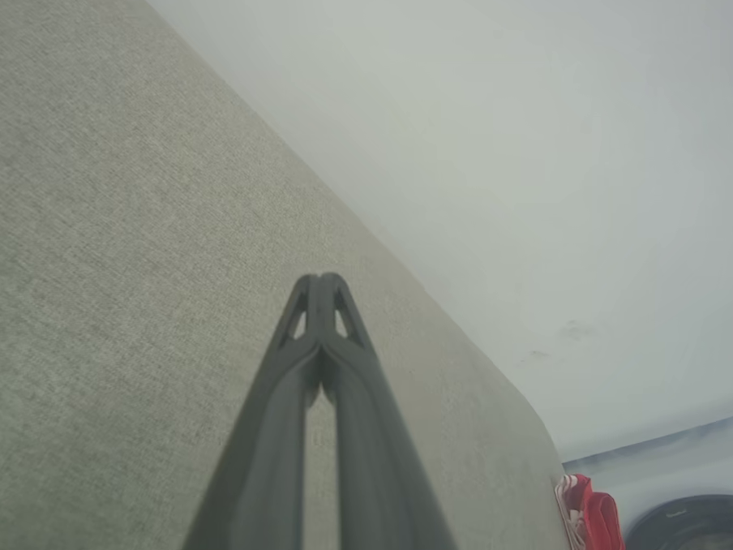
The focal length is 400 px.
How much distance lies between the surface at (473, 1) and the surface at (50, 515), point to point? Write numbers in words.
Twenty-five inches
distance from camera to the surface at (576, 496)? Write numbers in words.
Twenty-one inches
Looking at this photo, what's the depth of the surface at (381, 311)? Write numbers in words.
Fifteen inches
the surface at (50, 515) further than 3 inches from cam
Yep
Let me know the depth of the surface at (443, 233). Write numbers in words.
Twenty-nine inches
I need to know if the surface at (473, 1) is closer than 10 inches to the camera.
Nope
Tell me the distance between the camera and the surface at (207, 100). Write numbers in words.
Thirteen inches
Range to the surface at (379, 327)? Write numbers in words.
Fourteen inches
